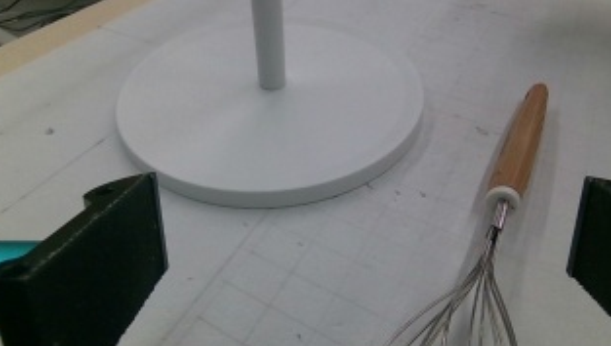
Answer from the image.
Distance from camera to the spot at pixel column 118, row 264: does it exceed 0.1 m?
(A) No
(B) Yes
(A) No
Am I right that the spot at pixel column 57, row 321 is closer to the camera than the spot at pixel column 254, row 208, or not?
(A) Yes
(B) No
(A) Yes
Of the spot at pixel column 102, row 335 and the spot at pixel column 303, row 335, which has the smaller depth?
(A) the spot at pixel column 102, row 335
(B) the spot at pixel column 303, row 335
(A) the spot at pixel column 102, row 335
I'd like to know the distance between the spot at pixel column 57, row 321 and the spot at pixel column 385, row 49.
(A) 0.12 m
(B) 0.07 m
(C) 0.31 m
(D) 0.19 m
(C) 0.31 m
